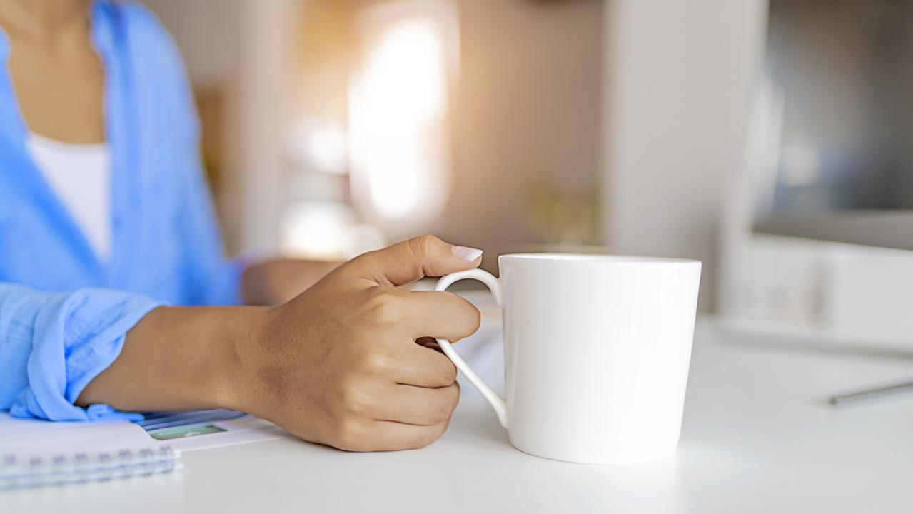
The camera is separated from the white ceramic mug by 42.2 cm.
